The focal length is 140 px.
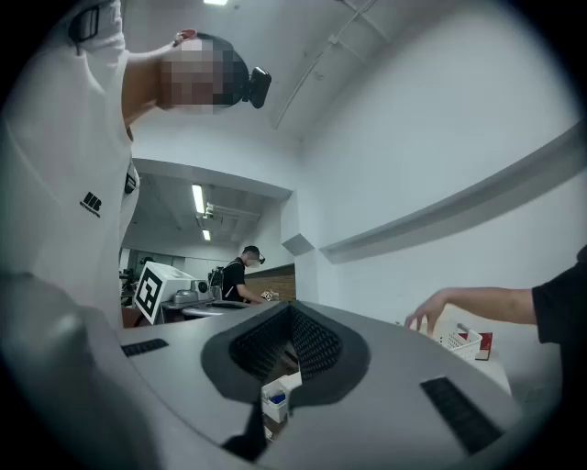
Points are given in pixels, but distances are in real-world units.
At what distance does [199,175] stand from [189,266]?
444.3cm

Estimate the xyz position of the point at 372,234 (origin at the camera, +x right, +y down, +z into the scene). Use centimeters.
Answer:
(58.9, 3.6, 94.2)

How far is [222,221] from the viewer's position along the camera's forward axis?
372.3 centimetres

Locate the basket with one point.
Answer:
(462, 341)

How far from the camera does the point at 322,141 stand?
141.4 centimetres

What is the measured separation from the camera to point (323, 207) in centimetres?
127.7

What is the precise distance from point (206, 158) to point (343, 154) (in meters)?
1.301

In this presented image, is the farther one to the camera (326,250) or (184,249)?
(184,249)

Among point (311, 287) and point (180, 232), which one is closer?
point (311, 287)

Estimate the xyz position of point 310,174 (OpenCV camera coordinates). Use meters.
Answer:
(0.198, -0.632, 1.526)

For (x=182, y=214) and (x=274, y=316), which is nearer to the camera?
(x=274, y=316)

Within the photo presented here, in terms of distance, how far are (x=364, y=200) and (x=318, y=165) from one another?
754 millimetres

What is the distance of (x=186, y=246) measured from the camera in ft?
13.964

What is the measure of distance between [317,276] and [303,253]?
32.9cm

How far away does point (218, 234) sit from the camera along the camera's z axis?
14.739 feet

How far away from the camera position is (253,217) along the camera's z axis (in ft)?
10.808

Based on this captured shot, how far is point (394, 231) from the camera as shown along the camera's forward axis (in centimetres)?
81.2

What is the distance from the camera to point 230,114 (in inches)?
55.04
